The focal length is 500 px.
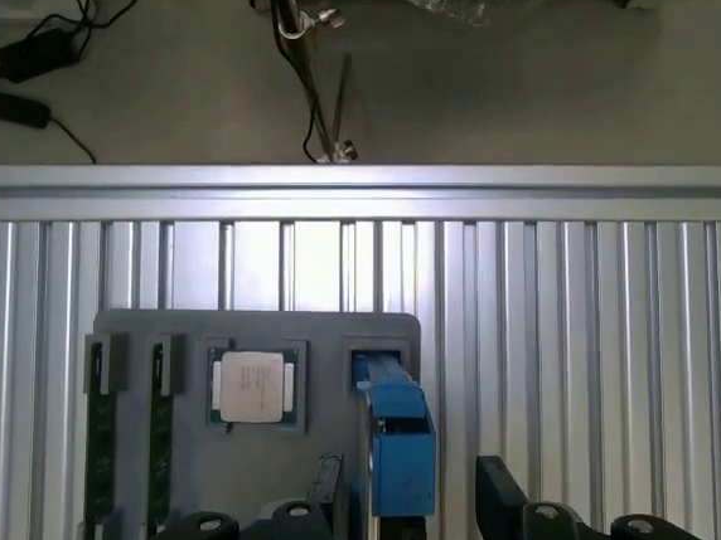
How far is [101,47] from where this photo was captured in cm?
120.6

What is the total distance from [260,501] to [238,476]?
20mm

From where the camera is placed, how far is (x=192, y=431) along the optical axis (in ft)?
1.001

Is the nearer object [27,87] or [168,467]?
[168,467]

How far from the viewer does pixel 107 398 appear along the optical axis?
29.6 cm

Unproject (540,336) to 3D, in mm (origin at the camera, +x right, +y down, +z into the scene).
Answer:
(116, 43, 317)

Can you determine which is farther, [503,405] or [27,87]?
[27,87]

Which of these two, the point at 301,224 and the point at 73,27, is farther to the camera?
the point at 73,27

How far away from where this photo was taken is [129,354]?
1.008 feet

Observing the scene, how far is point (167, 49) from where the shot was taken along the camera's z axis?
1.206 m

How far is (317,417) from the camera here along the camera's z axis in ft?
0.998

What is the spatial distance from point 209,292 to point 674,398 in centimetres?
30.9

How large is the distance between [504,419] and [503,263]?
10.1cm

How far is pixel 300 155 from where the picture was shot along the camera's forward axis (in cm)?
118.4

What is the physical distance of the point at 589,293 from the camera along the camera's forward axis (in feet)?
1.056

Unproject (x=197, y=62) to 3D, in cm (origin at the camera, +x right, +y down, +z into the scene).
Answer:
(-39.3, -50.2, 120.3)

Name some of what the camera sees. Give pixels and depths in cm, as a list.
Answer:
- small square silver chip (253, 385): 29.4 cm
- slatted metal table (598, 320): 31.8 cm

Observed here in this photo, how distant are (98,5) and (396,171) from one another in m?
1.249
